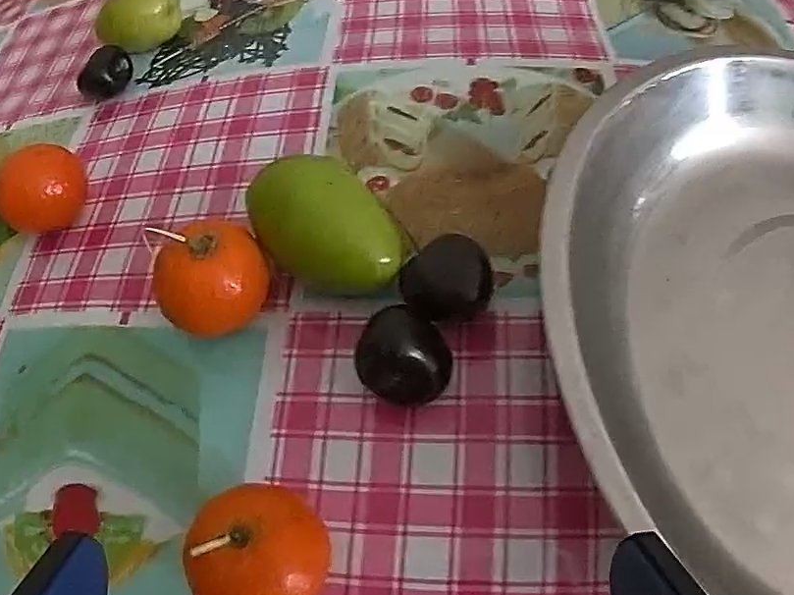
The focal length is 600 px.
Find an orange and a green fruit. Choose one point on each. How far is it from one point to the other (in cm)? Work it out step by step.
Orange: at (256, 548), depth ≈ 13.6 cm
Green fruit: at (321, 224), depth ≈ 17.2 cm
Offset in the image plane ≈ 8.5 cm
Depth offset = 17.2 - 13.6 = 3.6 cm
Straight-line distance = √(offset in the image plane² + depth offset²) = √(8.5² + 3.6²) = 9.2 cm
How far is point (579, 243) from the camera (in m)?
0.160
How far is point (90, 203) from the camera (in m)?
0.238
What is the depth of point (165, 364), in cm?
19.6
